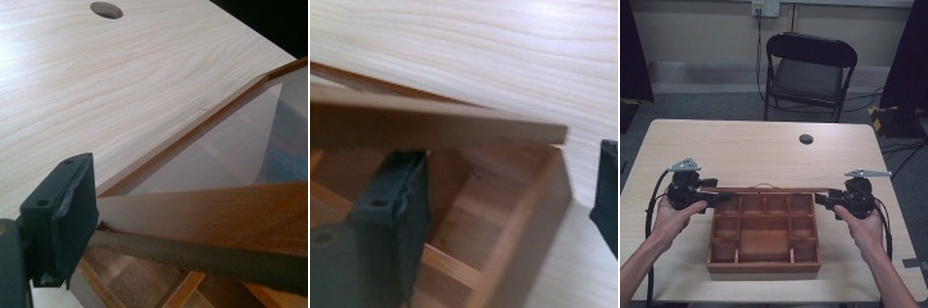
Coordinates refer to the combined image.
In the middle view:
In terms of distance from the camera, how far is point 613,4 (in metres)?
0.270

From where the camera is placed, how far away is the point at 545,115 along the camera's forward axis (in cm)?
24.2

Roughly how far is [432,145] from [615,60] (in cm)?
19.7

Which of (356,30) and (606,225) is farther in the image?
(356,30)

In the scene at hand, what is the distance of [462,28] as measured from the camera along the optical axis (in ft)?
1.034

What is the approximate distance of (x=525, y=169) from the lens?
204mm

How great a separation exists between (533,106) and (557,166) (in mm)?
91

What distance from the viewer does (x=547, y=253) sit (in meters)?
0.198

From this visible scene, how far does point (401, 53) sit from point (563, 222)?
0.670 feet

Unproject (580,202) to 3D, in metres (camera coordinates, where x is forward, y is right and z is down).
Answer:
(0.205, 0.064, 0.027)

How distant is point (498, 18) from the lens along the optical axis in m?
0.306

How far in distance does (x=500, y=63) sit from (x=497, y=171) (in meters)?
0.095

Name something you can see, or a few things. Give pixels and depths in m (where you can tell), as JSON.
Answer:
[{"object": "compartmented wooden box", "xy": [477, 225], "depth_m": 0.218}, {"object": "lid", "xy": [330, 115]}]

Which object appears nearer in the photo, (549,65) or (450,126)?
(450,126)

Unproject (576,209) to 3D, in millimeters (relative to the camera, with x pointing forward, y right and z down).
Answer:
(204, 62, 30)

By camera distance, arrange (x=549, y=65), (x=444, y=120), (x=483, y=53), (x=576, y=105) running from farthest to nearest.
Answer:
(x=483, y=53)
(x=549, y=65)
(x=576, y=105)
(x=444, y=120)

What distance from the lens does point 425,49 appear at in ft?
1.039

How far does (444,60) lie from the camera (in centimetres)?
30.2
